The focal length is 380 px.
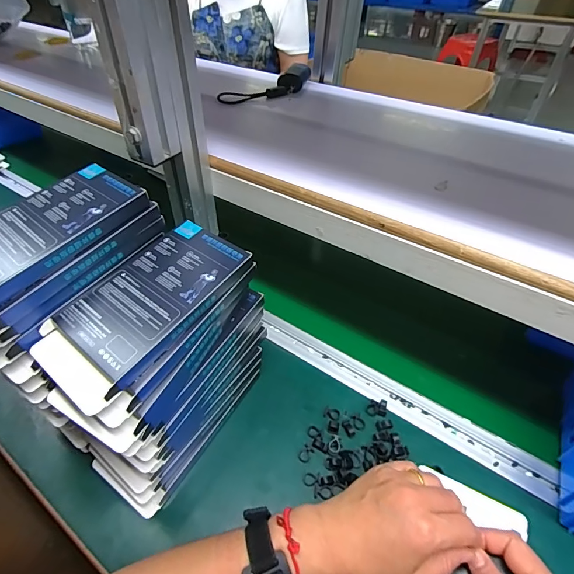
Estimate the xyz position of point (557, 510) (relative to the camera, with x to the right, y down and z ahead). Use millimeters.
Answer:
(265, 219, 414)

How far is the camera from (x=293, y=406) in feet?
1.55

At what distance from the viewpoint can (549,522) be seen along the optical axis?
407 millimetres

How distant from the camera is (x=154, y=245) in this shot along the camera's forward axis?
0.37m

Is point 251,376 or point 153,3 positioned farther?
point 251,376

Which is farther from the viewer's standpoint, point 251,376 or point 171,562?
point 251,376

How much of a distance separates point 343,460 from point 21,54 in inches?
38.10

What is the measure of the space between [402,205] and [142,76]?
0.39 metres

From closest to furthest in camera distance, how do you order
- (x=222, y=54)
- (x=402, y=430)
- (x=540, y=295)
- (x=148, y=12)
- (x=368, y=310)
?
1. (x=148, y=12)
2. (x=540, y=295)
3. (x=402, y=430)
4. (x=368, y=310)
5. (x=222, y=54)

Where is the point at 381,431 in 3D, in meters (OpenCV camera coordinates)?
(0.105, 0.163, 0.453)

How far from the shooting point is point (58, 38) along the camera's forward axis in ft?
2.69

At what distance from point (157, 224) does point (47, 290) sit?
0.394ft

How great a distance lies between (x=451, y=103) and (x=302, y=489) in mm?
1857

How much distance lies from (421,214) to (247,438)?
371 millimetres

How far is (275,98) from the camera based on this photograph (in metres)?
0.57

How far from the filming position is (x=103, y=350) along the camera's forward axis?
0.30 meters

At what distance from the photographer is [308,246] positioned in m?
0.87

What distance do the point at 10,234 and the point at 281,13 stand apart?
105.8cm

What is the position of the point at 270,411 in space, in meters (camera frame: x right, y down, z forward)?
(-0.022, 0.152, 0.471)

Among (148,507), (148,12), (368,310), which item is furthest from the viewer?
(368,310)

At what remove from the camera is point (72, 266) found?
0.31 m

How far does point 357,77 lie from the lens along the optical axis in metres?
1.92

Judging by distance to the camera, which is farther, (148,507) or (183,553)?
(148,507)
